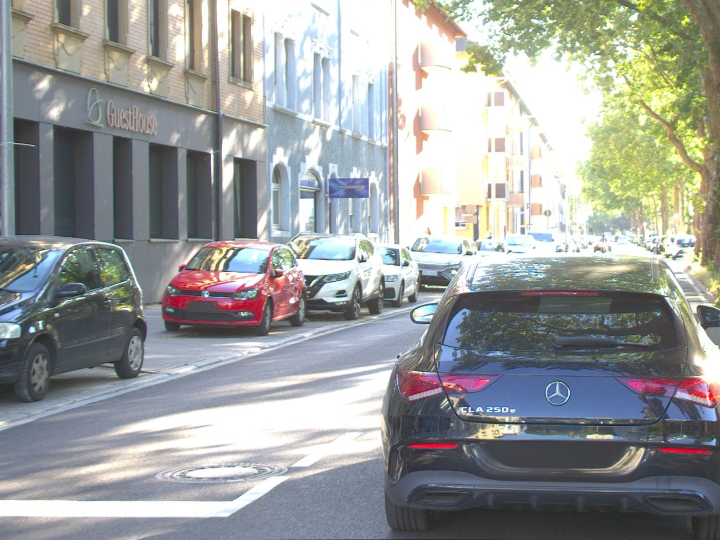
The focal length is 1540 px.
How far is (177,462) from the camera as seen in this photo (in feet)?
35.1

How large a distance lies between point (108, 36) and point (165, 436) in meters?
17.8

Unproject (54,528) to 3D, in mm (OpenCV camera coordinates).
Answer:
(-1669, 1401, 8446)

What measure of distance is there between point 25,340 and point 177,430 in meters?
2.66

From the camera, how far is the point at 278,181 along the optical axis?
40105 mm

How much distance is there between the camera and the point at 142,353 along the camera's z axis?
17.1 m

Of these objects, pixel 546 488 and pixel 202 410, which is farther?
pixel 202 410

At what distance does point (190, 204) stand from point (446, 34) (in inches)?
1609

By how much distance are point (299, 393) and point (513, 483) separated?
27.7 ft

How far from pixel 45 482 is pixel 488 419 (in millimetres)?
4300

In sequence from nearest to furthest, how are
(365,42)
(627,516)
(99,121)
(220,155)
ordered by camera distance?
(627,516) < (99,121) < (220,155) < (365,42)

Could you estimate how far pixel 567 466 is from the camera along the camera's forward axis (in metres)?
6.70

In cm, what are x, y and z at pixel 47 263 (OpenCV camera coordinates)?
(-356, -7, 1763)

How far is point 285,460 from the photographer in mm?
10555

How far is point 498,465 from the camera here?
6.72 m

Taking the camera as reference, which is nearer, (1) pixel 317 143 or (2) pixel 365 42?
(1) pixel 317 143

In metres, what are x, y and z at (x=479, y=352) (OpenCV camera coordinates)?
(0.54, 0.37, 6.94)

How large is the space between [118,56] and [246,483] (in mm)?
20551

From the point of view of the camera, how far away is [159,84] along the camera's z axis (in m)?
31.6

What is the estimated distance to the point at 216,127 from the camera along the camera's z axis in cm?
3513

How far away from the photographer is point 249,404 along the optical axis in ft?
46.8

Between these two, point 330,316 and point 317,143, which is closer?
point 330,316

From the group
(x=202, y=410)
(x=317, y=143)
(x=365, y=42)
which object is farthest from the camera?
(x=365, y=42)
